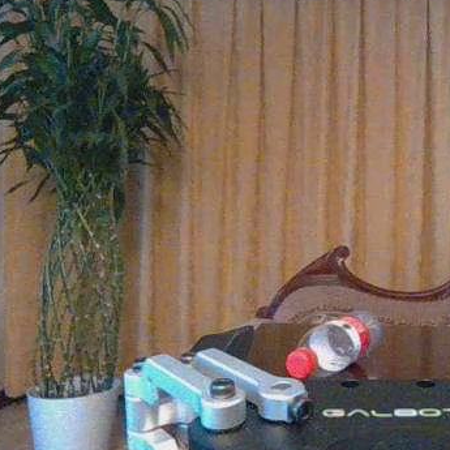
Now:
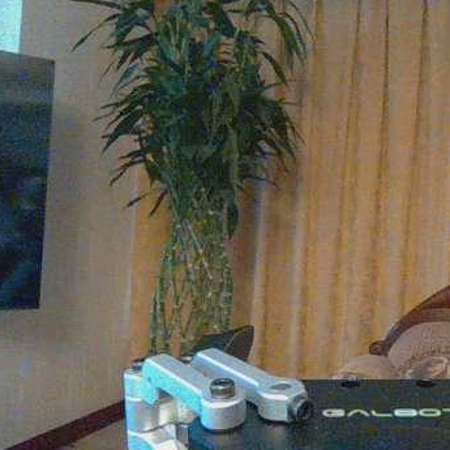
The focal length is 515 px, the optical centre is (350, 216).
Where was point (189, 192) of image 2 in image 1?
[76, 177]
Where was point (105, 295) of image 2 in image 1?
out of view
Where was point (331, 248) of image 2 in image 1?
[215, 227]
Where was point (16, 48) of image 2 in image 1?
out of view
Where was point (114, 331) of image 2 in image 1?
out of view
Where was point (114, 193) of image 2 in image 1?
out of view
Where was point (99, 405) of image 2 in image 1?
out of view
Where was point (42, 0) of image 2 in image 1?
out of view
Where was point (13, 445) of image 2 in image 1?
out of view
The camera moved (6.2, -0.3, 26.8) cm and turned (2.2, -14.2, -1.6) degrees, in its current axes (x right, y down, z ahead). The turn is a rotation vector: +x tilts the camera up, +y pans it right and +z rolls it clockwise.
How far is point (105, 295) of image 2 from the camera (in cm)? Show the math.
Same point in image 1: out of view, so can't triangulate
Depth by eye ≈ 258.6 cm
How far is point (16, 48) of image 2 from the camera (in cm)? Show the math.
Same point in image 1: out of view, so can't triangulate
Depth by eye ≈ 207.7 cm
